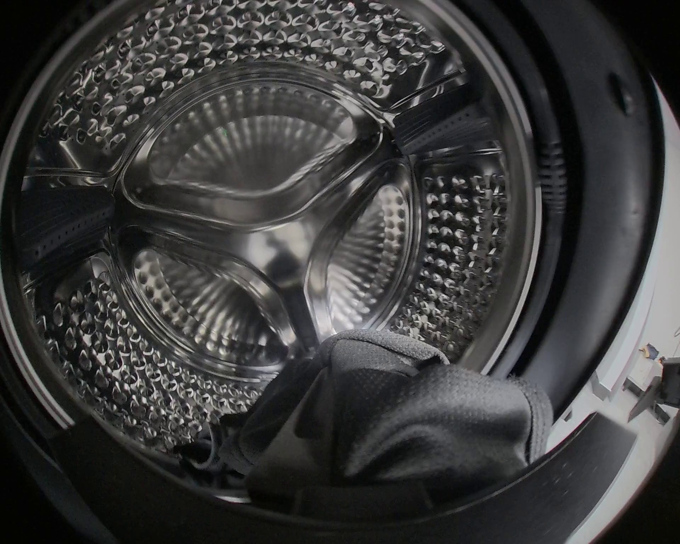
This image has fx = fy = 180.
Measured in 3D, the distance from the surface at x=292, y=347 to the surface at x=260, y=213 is 21 cm.
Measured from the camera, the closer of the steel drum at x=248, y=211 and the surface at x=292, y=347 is the steel drum at x=248, y=211.
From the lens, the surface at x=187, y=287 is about 20 cm away.
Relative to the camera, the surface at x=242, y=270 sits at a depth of 23 cm.
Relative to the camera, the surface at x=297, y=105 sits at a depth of 19 cm.
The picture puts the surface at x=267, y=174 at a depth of 20 cm.
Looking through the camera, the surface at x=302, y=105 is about 19 cm away.
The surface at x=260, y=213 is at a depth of 21 cm.
